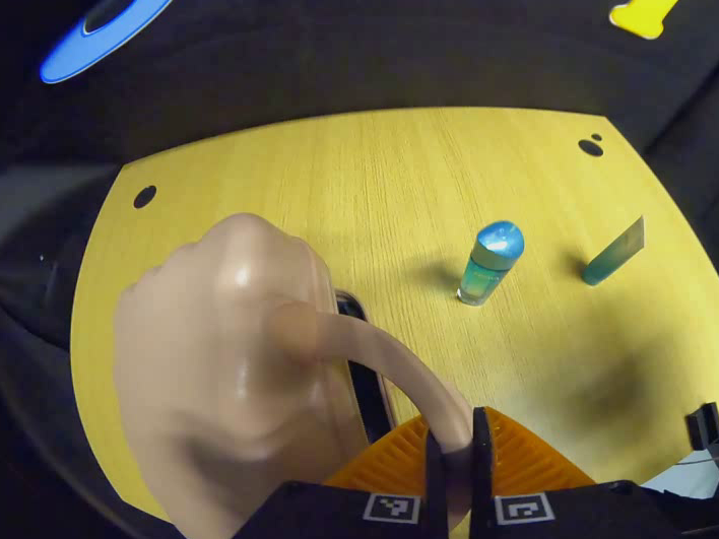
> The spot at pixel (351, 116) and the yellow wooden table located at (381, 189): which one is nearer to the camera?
the yellow wooden table located at (381, 189)
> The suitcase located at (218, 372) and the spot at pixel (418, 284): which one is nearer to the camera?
the suitcase located at (218, 372)
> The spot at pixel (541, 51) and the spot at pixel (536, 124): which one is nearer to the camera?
the spot at pixel (541, 51)
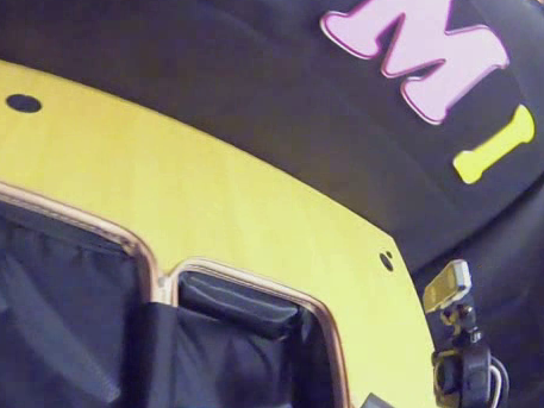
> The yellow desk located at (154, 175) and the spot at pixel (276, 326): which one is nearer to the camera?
the spot at pixel (276, 326)
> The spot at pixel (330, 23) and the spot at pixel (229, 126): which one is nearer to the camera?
the spot at pixel (330, 23)
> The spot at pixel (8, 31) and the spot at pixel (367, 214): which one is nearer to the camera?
the spot at pixel (8, 31)
